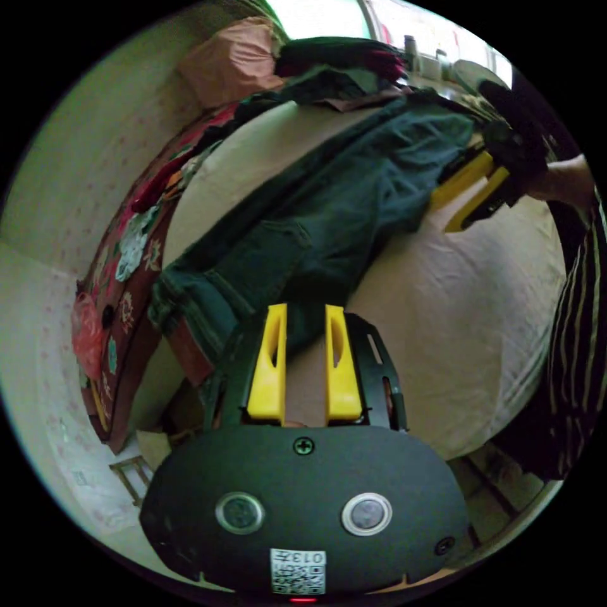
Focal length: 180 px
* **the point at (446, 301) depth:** 9.5 inches
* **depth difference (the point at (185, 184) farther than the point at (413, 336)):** 13.3 inches
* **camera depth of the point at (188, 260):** 11.1 inches
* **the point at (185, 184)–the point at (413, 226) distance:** 35.9 inches
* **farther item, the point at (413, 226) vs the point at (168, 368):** the point at (168, 368)
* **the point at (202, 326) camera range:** 10.1 inches
